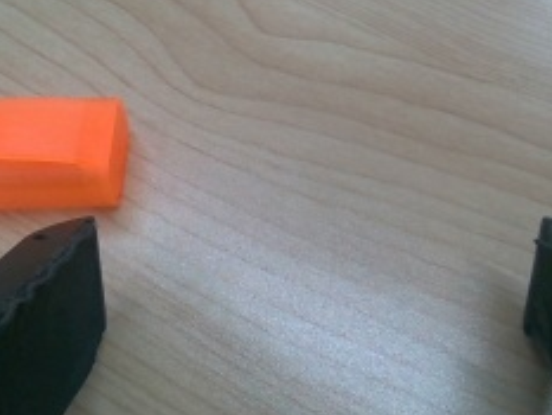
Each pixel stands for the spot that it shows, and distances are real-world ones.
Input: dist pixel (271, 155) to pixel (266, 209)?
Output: about 15 mm
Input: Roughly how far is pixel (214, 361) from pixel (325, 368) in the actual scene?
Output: about 21 mm
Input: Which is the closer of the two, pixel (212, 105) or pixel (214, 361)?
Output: pixel (214, 361)
